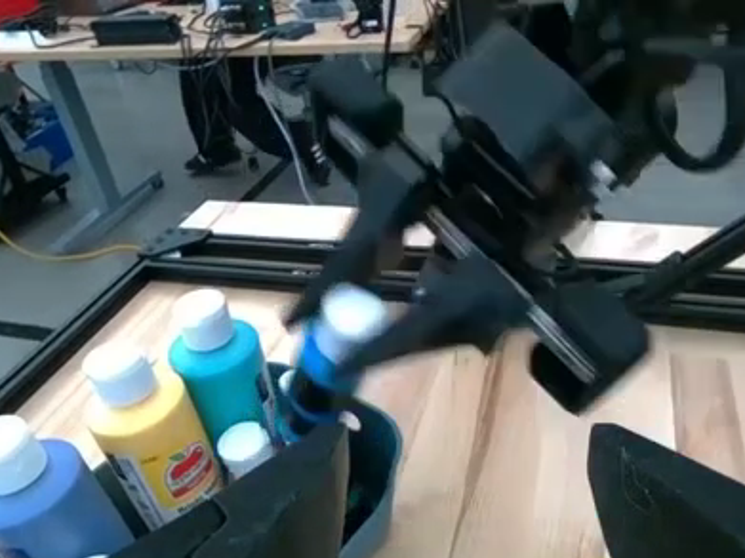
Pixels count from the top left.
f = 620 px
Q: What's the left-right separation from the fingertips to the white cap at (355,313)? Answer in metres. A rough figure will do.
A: 0.04 metres to the left
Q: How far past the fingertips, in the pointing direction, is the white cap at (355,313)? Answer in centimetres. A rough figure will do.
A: 14 centimetres
